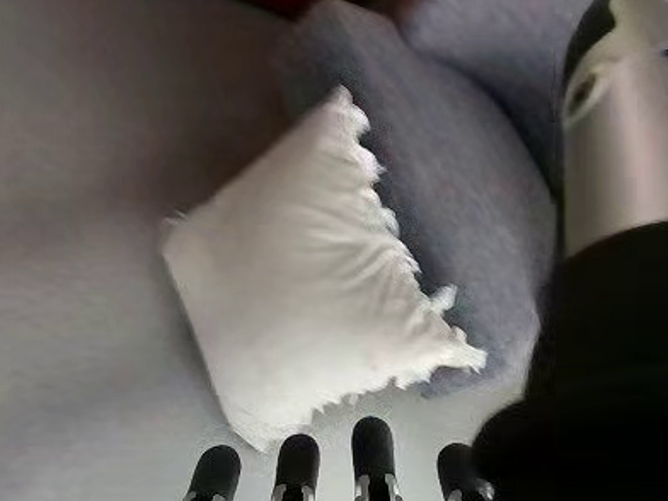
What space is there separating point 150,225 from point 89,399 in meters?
0.332

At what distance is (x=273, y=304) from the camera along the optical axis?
0.744m

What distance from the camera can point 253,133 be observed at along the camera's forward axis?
126.2 cm

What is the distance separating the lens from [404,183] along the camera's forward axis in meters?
0.817

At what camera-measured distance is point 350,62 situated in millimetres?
852

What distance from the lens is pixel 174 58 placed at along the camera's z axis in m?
1.196

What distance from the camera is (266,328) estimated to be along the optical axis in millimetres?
756

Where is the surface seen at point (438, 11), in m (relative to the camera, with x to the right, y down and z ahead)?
(0.184, -0.411, 0.994)

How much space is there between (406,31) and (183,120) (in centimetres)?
46.8

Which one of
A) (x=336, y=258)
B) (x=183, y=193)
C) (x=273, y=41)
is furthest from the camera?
(x=273, y=41)

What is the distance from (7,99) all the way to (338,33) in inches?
20.99

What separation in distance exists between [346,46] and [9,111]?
0.540m

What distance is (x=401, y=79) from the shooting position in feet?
2.964

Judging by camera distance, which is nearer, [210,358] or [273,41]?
[210,358]

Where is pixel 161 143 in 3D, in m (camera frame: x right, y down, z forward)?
(-0.331, -0.200, 1.058)

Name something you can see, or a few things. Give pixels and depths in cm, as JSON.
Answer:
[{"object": "cushion", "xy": [302, 290], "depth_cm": 72.2}]

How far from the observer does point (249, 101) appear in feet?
4.286

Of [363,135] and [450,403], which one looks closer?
[363,135]
